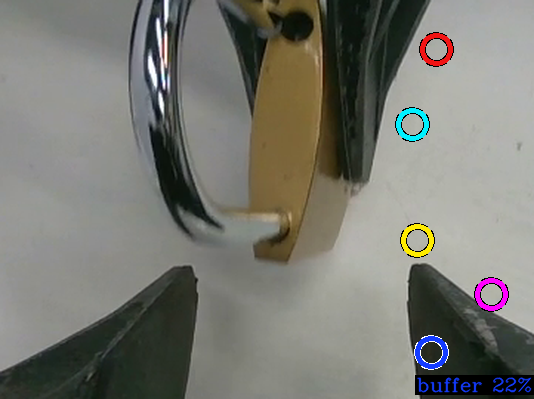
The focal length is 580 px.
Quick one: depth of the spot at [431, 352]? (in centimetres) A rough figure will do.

12 centimeters.

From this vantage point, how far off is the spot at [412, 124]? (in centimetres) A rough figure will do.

24 centimeters.

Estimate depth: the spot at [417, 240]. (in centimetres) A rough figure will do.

21 centimeters.

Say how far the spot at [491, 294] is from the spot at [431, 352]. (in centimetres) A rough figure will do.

9 centimeters.

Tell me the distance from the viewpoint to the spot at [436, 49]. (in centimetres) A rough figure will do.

26 centimeters.

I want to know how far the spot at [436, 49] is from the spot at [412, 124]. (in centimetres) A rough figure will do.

5 centimeters.

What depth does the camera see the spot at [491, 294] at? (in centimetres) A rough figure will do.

20 centimeters.

